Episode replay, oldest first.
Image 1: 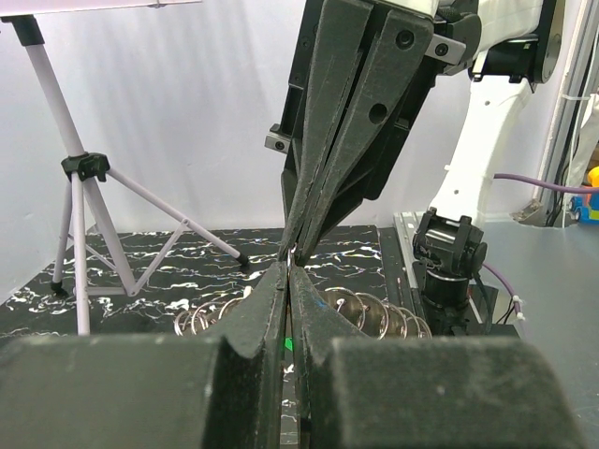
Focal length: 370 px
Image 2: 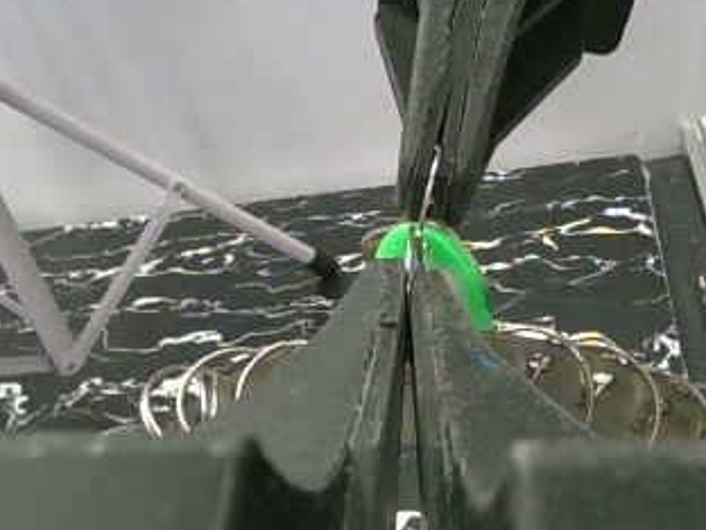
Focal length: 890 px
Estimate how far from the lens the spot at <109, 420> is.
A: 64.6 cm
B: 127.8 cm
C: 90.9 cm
A

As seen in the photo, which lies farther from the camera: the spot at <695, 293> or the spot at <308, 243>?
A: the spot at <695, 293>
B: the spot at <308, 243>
B

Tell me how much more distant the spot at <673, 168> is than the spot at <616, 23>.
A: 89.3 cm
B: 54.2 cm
B

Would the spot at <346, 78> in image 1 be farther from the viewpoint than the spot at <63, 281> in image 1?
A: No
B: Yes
A

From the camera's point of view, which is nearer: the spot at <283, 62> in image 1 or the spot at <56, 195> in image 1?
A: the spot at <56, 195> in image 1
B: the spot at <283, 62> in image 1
B

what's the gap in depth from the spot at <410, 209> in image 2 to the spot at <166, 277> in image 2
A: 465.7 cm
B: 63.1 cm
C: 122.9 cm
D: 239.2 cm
B

